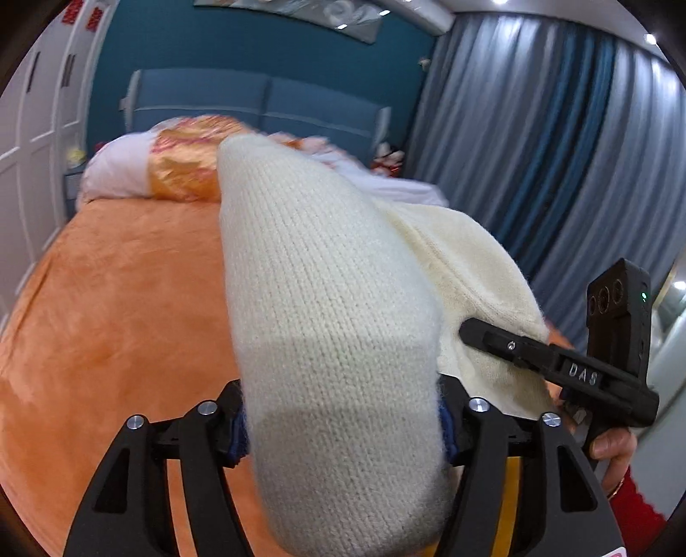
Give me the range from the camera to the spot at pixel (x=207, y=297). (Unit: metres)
About 0.496 metres.
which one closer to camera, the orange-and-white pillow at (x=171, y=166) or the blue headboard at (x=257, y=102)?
The orange-and-white pillow is closest.
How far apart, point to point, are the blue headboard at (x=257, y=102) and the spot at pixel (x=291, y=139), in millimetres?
I'd say 429 millimetres.
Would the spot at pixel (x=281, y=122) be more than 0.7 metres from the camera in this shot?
Yes
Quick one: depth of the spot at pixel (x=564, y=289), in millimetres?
The camera is 1176 millimetres from the spot at pixel (x=564, y=289).
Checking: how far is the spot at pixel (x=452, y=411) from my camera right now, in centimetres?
Its depth is about 8.2 centimetres.
